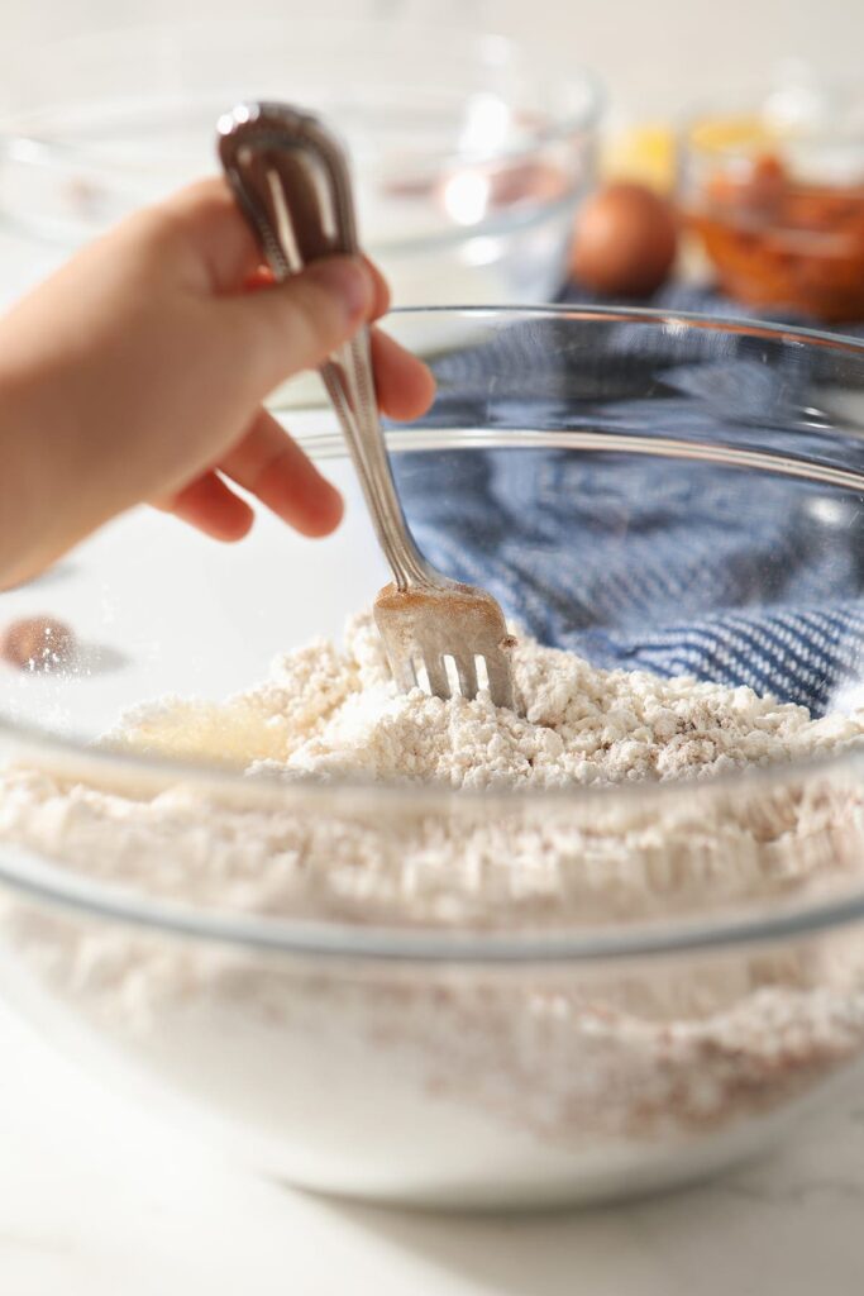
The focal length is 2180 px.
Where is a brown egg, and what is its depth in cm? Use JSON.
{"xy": [625, 239], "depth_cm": 98.0}
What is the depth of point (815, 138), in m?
1.110
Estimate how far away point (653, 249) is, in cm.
98.7
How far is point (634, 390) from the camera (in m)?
0.630
